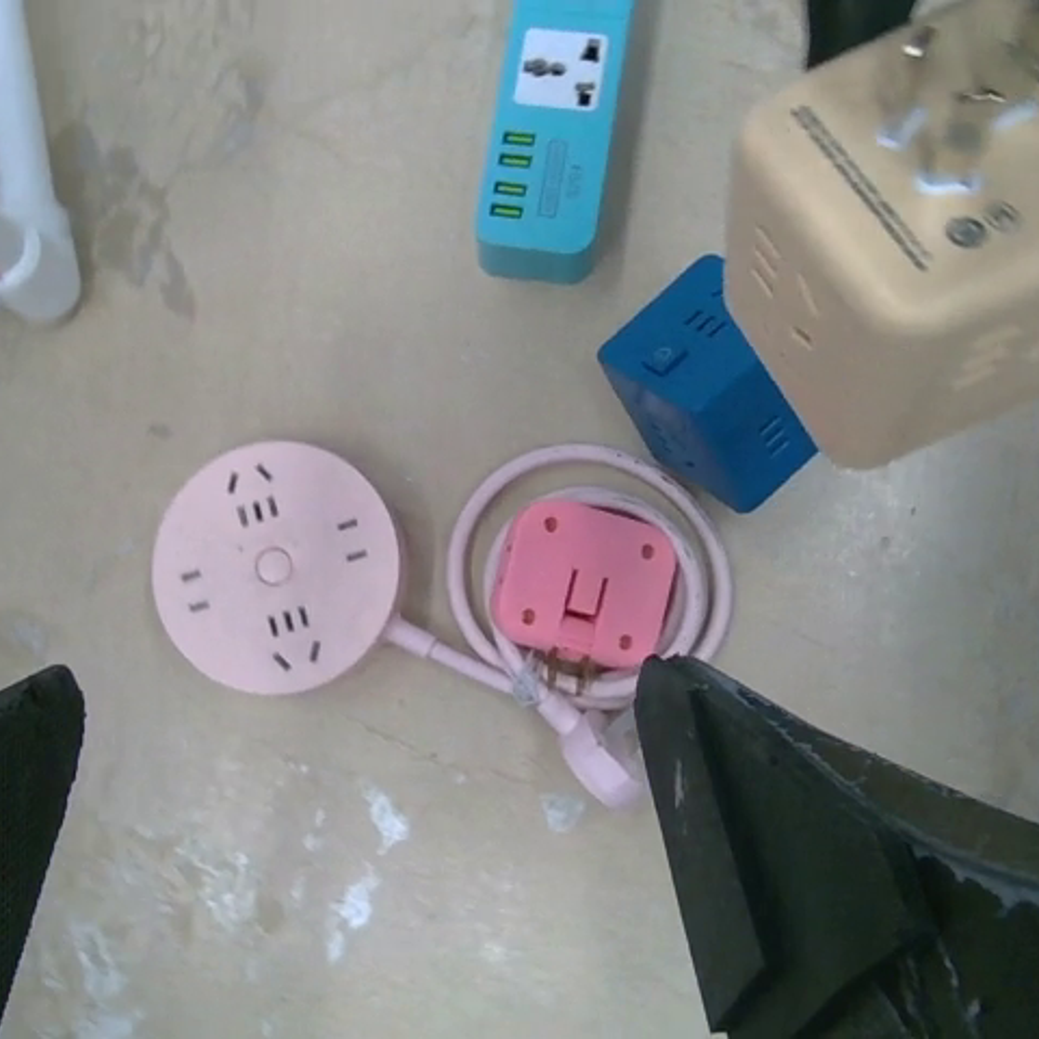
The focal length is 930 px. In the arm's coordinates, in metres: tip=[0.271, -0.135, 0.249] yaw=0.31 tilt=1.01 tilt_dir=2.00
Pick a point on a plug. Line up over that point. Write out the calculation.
Plug: pixel (972, 193)
Where the gripper would land: (502, 678)
Error right in the picture ≈ 0.095 m
Error up in the picture ≈ 0.076 m
Picture right, in the arm's axes = (cos(yaw), sin(yaw)) = (cos(0.31), sin(0.31)) = (0.952, 0.305)
Picture up, in the arm's axes = (-sin(yaw), cos(yaw)) = (-0.305, 0.952)
Move = error right × picture right + error up × picture up = 0.095 × (0.952, 0.305) + 0.076 × (-0.305, 0.952) = (0.067, 0.101) m
Target = tip + move = (0.271, -0.135) + (0.067, 0.101) = (0.338, -0.034) m
Distance to move = √(0.067² + 0.101²) = 0.121 m
Already lined up (within 0.02 m)? 0.121 ≥ 0.02, so no
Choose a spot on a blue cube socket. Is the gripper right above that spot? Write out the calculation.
Blue cube socket: pixel (724, 433)
Where the gripper would land: (502, 678)
Error right in the picture ≈ 0.081 m
Error up in the picture ≈ 0.081 m
Picture right, in the arm's axes = (cos(yaw), sin(yaw)) = (cos(0.31), sin(0.31)) = (0.952, 0.305)
Picture up, in the arm's axes = (-sin(yaw), cos(yaw)) = (-0.305, 0.952)
Move = error right × picture right + error up × picture up = 0.081 × (0.952, 0.305) + 0.081 × (-0.305, 0.952) = (0.052, 0.102) m
Target = tip + move = (0.271, -0.135) + (0.052, 0.102) = (0.323, -0.033) m
Distance to move = √(0.052² + 0.102²) = 0.114 m
Lined up (within 0.02 m)? 0.114 ≥ 0.02, so no
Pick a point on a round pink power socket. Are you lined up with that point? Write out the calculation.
Round pink power socket: pixel (278, 550)
Where the gripper would land: (502, 678)
Error right in the picture ≈ -0.085 m
Error up in the picture ≈ 0.049 m
Picture right, in the arm's axes = (cos(yaw), sin(yaw)) = (cos(0.31), sin(0.31)) = (0.952, 0.305)
Picture up, in the arm's axes = (-sin(yaw), cos(yaw)) = (-0.305, 0.952)
Move = error right × picture right + error up × picture up = -0.085 × (0.952, 0.305) + 0.049 × (-0.305, 0.952) = (-0.096, 0.021) m
Target = tip + move = (0.271, -0.135) + (-0.096, 0.021) = (0.175, -0.114) m
Distance to move = √((-0.096)² + 0.021²) = 0.098 m
Lined up (within 0.02 m)? 0.098 ≥ 0.02, so no
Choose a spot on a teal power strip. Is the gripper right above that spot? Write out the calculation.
Teal power strip: pixel (566, 48)
Where the gripper would land: (502, 678)
Error right in the picture ≈ 0.031 m
Error up in the picture ≈ 0.254 m
Picture right, in the arm's axes = (cos(yaw), sin(yaw)) = (cos(0.31), sin(0.31)) = (0.952, 0.305)
Picture up, in the arm's axes = (-sin(yaw), cos(yaw)) = (-0.305, 0.952)
Move = error right × picture right + error up × picture up = 0.031 × (0.952, 0.305) + 0.254 × (-0.305, 0.952) = (-0.048, 0.251) m
Target = tip + move = (0.271, -0.135) + (-0.048, 0.251) = (0.223, 0.116) m
Distance to move = √((-0.048)² + 0.251²) = 0.256 m
Lined up (within 0.02 m)? 0.256 ≥ 0.02, so no
